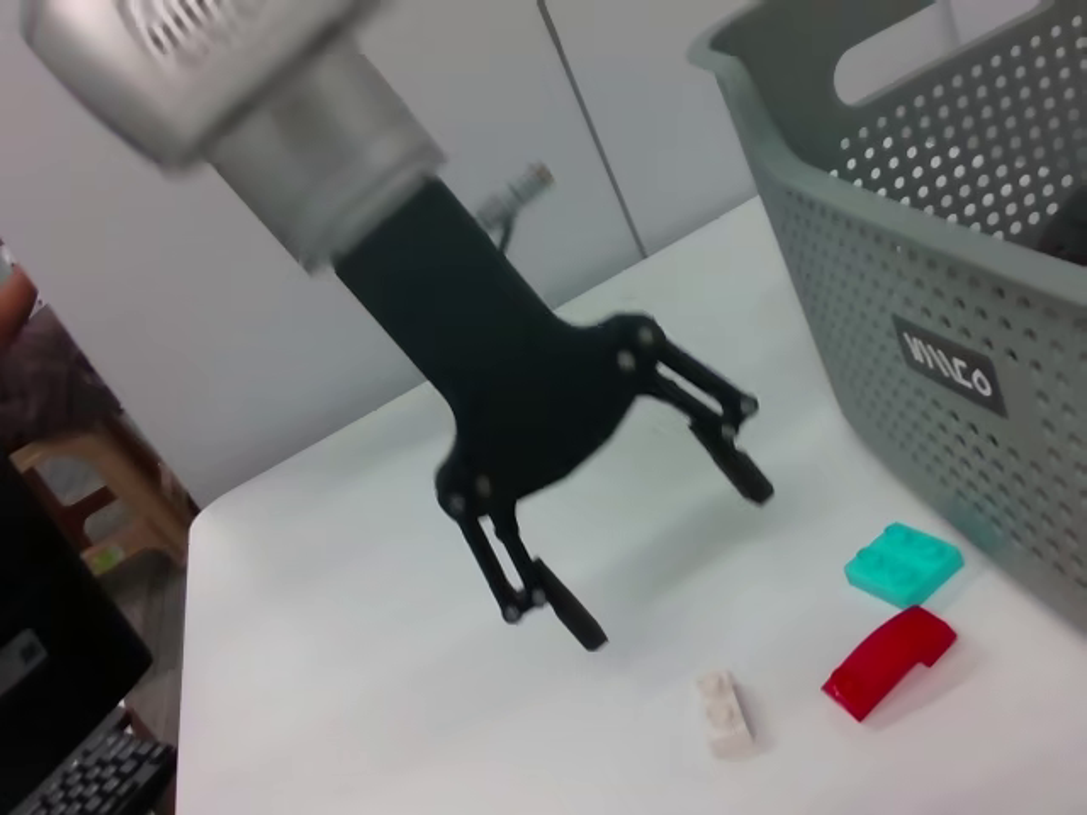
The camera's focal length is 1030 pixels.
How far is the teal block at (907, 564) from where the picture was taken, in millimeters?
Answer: 392 mm, roughly.
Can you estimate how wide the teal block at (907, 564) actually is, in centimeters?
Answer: Around 3.2 cm, I'd say.
